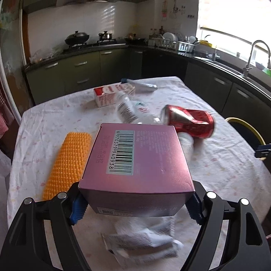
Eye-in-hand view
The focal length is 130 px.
Along the viewing direction, how far away is the table at 229,167, in centimeters? Leave out the unit. 20.9
Depth reading at the printed wrapper at 135,244, in centimeters? Leave out the unit. 10.0
For the blue-capped tube at 140,85 and the pink box at 135,165, which is farther from the camera? blue-capped tube
How far is the spot at pixel 197,35 from where the picture was taken, in centimeters? Leave out the unit. 102.3
The spot at pixel 32,91 or the spot at pixel 180,196: which one is farther away from the camera? spot at pixel 32,91
At what distance from the camera does the spot at pixel 176,59 appear, in centimeters? Leave out the unit. 89.7
